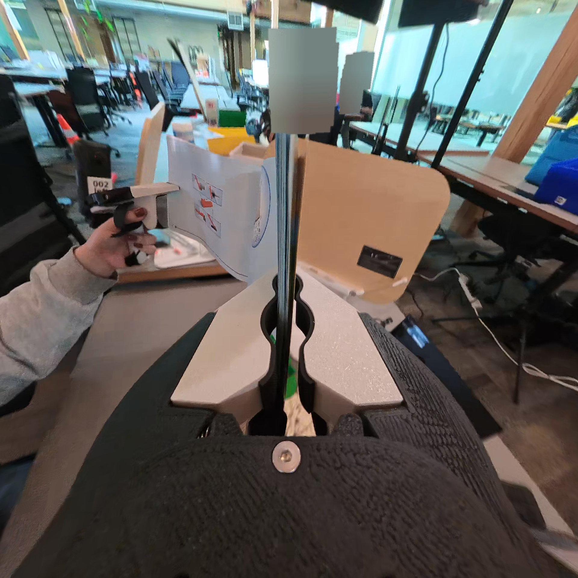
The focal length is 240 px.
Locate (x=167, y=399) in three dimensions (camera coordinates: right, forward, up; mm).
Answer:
(-32, 65, -30)

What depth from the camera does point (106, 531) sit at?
0.04 m

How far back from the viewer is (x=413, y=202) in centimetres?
38.4

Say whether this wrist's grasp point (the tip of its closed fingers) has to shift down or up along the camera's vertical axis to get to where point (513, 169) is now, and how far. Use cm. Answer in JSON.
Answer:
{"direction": "up", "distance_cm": 84.7}

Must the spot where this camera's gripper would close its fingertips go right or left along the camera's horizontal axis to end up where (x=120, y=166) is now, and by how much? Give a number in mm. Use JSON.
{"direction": "left", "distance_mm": 2361}

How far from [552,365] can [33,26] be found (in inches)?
357.40

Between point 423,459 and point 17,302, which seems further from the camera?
point 17,302

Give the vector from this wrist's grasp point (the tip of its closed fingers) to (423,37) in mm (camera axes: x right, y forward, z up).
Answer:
(2247, 3910, 4195)

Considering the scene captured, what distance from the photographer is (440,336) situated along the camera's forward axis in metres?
1.55

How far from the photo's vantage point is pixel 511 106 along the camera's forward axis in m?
3.30

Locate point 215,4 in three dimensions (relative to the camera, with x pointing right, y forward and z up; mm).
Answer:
(-1508, 4968, 5837)

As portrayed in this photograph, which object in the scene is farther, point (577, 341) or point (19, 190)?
point (577, 341)

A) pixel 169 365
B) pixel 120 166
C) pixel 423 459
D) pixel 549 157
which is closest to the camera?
pixel 423 459

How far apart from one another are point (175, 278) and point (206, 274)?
83 millimetres

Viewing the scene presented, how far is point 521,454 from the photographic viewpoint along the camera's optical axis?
1.07 m

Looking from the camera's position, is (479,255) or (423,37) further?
(423,37)

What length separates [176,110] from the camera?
136.80 inches

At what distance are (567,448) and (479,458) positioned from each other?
174.8 centimetres

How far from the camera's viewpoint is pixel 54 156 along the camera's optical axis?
3332mm

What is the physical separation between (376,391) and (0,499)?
71.2 cm

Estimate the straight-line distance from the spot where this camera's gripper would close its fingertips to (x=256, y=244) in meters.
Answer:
0.17

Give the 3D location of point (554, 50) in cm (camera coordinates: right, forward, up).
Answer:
(187.5, 171.0, 168.0)

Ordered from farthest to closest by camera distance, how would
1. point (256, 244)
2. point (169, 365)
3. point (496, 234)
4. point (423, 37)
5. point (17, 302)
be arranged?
point (423, 37) > point (496, 234) > point (17, 302) > point (256, 244) > point (169, 365)

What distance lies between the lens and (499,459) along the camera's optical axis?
414 millimetres

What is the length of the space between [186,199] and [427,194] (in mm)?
360

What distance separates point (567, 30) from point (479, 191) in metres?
1.31

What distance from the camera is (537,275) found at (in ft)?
6.79
